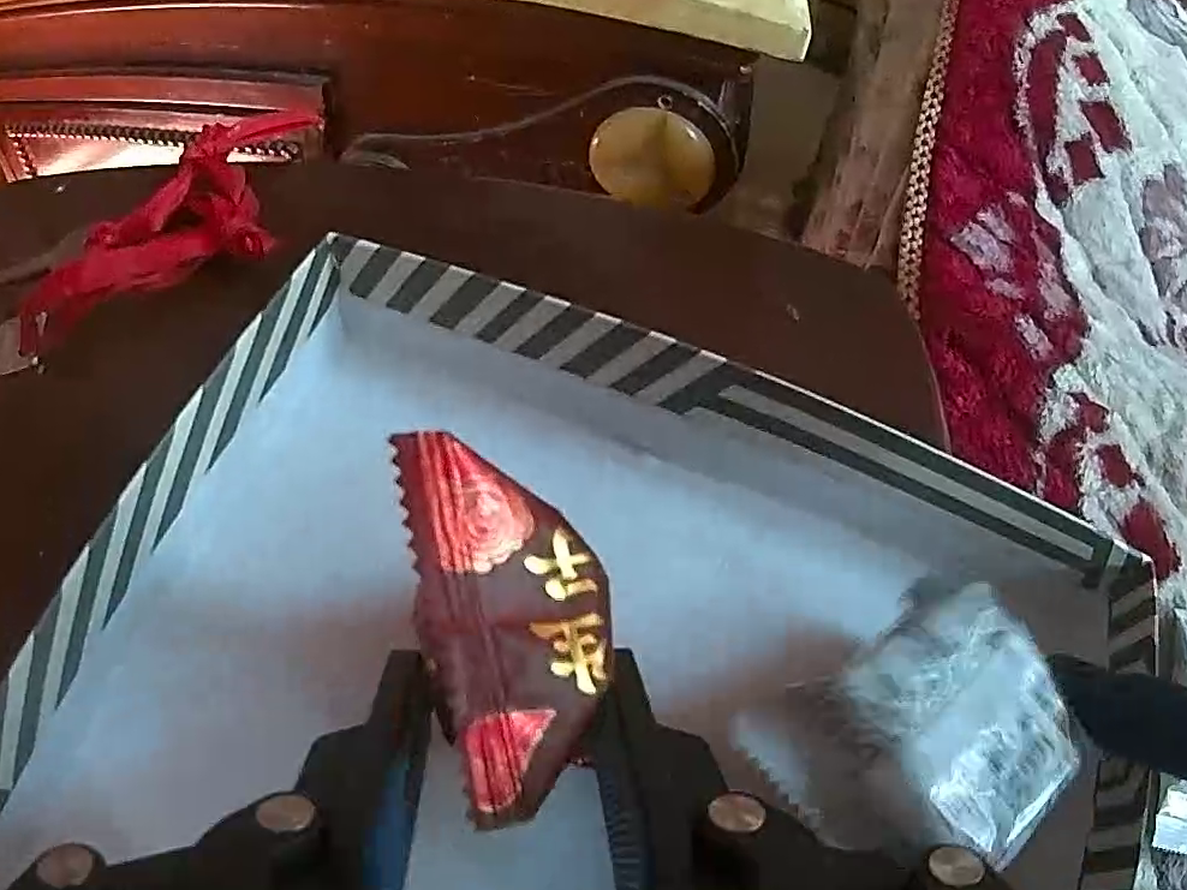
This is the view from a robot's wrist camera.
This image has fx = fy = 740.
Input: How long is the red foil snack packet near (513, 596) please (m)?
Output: 0.046m.
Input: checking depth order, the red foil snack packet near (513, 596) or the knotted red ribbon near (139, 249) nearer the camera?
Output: The red foil snack packet.
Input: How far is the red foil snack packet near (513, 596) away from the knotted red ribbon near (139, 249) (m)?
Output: 0.176m.
